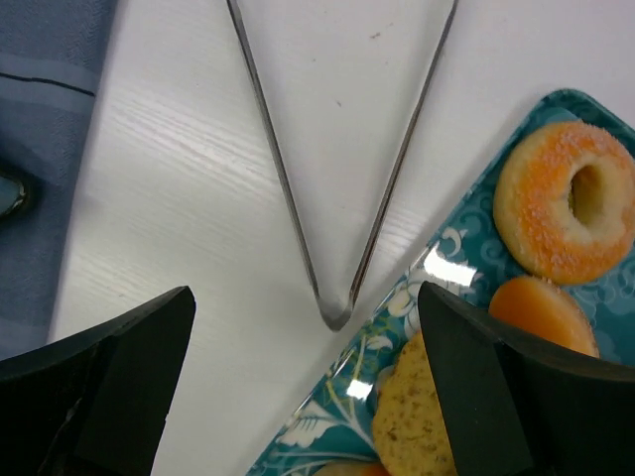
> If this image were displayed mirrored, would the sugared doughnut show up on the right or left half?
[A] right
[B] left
[B]
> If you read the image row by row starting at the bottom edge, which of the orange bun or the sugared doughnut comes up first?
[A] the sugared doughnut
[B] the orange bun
[B]
